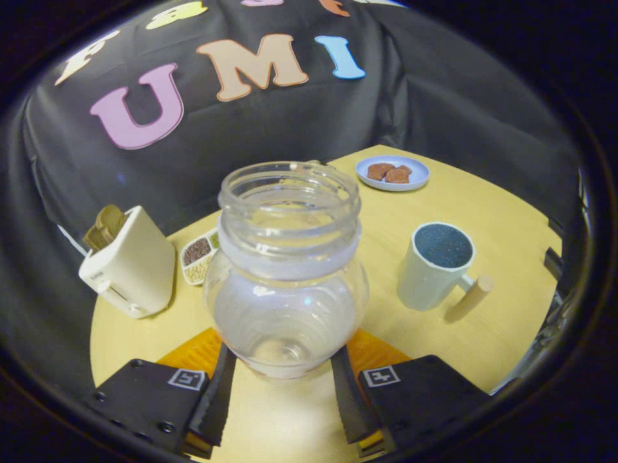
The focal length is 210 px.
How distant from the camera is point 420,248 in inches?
9.74

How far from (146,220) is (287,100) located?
621 mm

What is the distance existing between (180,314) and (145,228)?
20.3 cm

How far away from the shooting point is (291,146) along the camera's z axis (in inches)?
27.57

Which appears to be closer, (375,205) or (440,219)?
(440,219)

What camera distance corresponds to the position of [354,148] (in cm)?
81.4

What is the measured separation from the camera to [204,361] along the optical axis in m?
0.077

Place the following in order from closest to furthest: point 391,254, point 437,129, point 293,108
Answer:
point 391,254, point 293,108, point 437,129

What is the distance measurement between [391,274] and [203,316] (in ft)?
1.002

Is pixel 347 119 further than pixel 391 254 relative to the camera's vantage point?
Yes

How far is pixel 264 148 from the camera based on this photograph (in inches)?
25.94

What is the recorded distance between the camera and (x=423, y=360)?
7.0 cm

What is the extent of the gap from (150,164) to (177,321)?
1.778 ft

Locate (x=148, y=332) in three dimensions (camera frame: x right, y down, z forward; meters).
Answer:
(-0.289, 0.213, 0.259)

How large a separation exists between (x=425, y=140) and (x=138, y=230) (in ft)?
4.250

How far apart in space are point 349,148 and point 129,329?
3.222 ft

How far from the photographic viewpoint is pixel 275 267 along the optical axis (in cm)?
6.6

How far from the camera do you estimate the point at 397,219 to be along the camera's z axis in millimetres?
398

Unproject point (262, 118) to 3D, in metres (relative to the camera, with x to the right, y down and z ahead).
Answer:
(-0.142, -0.439, 0.600)

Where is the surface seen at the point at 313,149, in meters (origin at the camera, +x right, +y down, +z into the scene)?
(0.022, -0.355, 0.744)

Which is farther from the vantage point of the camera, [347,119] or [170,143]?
[347,119]

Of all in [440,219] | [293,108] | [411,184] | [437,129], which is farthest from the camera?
[437,129]

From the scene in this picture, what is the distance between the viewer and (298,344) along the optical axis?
0.256ft
